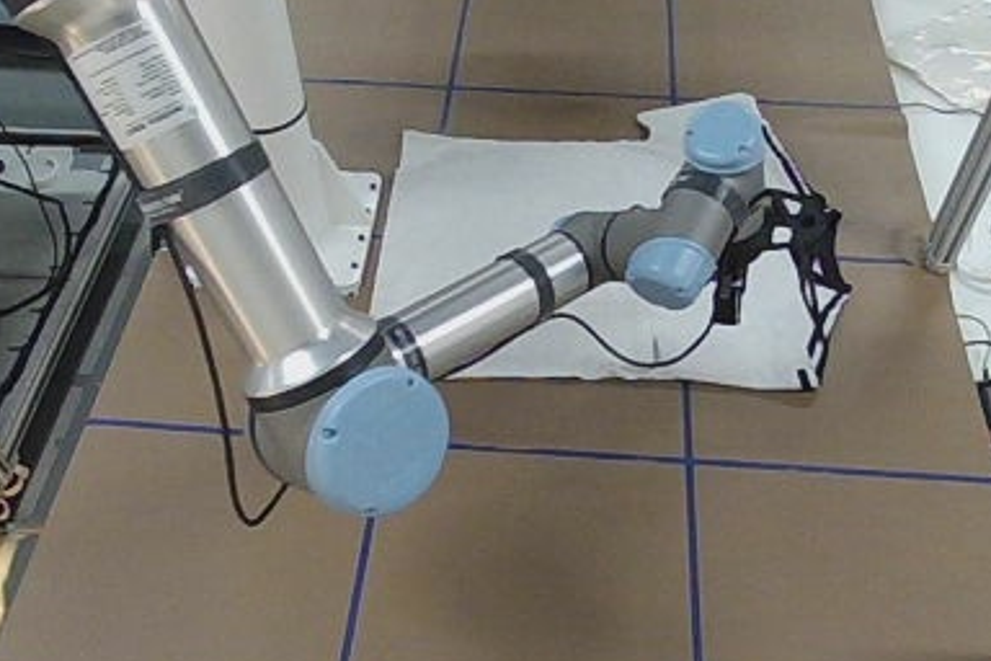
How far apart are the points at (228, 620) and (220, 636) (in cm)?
2.0
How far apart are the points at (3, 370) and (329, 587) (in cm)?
155.7
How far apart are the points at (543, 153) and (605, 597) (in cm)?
83.9
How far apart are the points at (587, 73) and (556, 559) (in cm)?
102.8
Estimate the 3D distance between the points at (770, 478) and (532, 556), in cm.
32.8
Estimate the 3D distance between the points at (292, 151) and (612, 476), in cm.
63.3
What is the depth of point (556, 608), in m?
1.114
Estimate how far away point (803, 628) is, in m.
1.099
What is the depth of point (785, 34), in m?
1.815
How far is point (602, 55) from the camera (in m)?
1.769
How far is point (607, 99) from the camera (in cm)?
169.2
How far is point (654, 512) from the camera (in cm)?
119.3
